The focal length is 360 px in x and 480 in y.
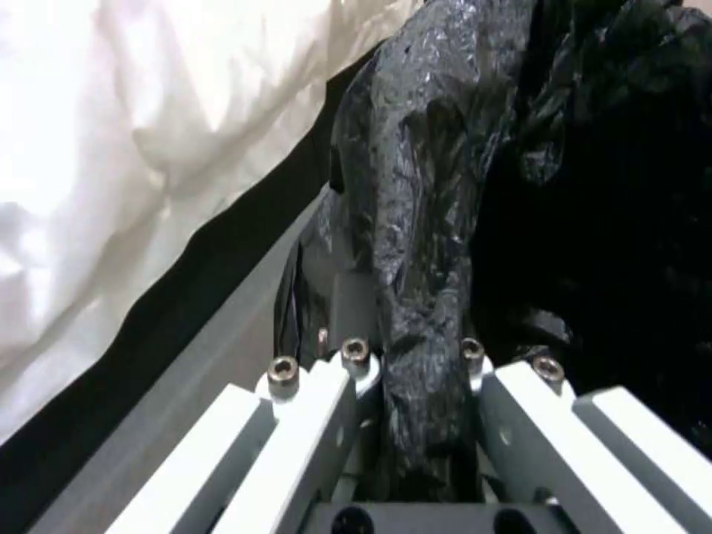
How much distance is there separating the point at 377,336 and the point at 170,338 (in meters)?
0.306

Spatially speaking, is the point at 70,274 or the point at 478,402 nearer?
the point at 478,402

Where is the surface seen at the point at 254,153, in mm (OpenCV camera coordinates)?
(-97, -82, 351)

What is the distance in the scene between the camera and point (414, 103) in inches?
4.01

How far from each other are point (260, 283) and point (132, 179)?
0.195 meters

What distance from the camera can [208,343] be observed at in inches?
14.94

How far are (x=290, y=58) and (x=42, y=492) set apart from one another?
33.4 centimetres

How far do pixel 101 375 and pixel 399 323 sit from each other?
29.8cm

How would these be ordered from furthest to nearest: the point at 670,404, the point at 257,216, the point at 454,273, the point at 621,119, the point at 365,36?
1. the point at 365,36
2. the point at 257,216
3. the point at 670,404
4. the point at 621,119
5. the point at 454,273

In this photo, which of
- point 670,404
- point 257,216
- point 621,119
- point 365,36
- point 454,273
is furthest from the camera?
point 365,36

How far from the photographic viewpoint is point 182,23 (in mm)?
254

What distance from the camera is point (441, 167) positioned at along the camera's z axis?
0.104 meters

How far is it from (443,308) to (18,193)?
23.5cm

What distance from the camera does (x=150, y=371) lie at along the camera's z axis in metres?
0.334

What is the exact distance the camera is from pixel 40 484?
0.875 feet

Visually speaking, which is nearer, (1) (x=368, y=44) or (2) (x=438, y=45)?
(2) (x=438, y=45)

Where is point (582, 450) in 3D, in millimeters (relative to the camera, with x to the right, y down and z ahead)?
(42, 25, 66)

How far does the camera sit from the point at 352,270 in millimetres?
125

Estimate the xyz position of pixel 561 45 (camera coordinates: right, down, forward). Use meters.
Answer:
(0.089, -0.072, 0.155)

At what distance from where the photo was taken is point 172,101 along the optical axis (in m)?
0.263

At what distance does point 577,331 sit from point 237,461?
0.218 meters

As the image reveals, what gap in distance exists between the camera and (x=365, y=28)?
489 mm

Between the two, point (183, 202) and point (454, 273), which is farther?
point (183, 202)
